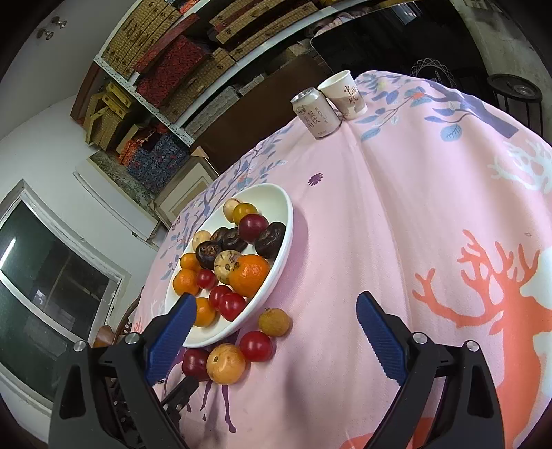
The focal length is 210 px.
> Tell me the distance from the viewpoint to the point at (346, 128).
334 mm
> So how far away from us is the point at (365, 152) in this picture?
255 mm
> The point at (286, 307) is how far from the point at (101, 187)?
1652 mm
> Range to the point at (286, 307)?
200 mm
